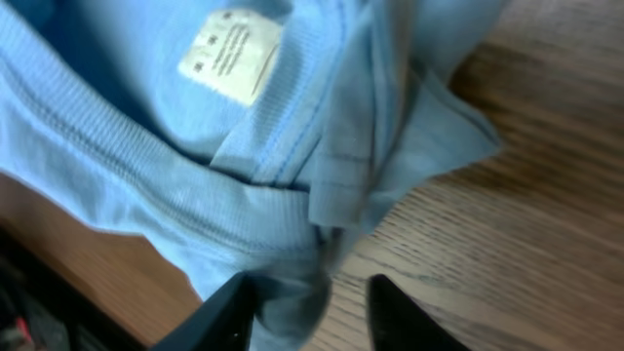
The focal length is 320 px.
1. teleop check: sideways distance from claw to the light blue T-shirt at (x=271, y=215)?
Left by 1.0 centimeters
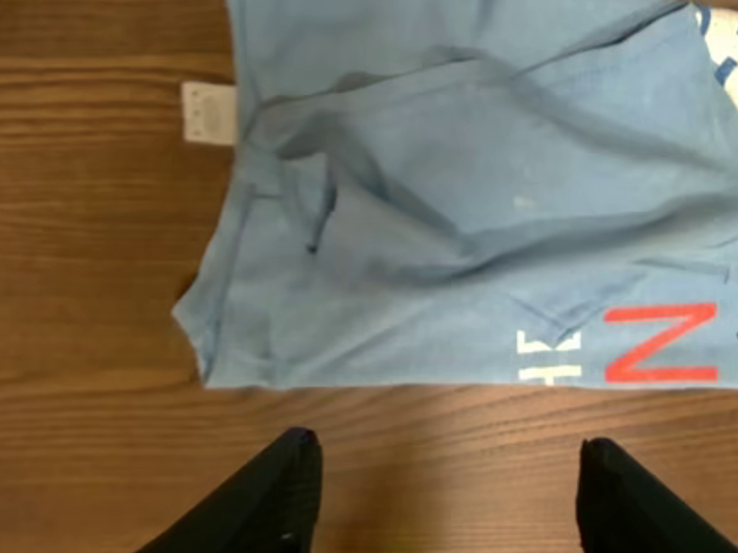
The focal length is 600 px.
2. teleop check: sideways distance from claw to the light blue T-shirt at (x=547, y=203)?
Right by 4.4 centimeters
